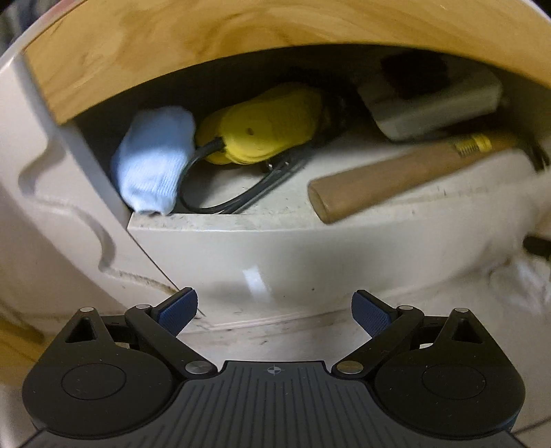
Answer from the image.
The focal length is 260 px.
Comparing the point at [73, 109] and the cream-white drawer at [241, 248], the more distant object is the cream-white drawer at [241, 248].
The camera sees the bright yellow plug housing at [262, 131] at a depth of 6.7 in.
The distance separating the cream-white drawer at [241, 248] and the honey-toned wood-grain countertop at [207, 45] is roughly 5.0 in.
From the viewpoint of this photo, the honey-toned wood-grain countertop at [207, 45] is 3.0 in away.
The camera sees the point at [467, 188] at a depth of 6.8 in.
The camera sees the point at [316, 61] at a depth of 8.5 in.
Between the pale blue ribbed sock at [152, 162] and the point at [70, 180], the one that lies farther from the camera is the pale blue ribbed sock at [152, 162].
Looking through the camera, the point at [82, 162] is about 4.3 in away.
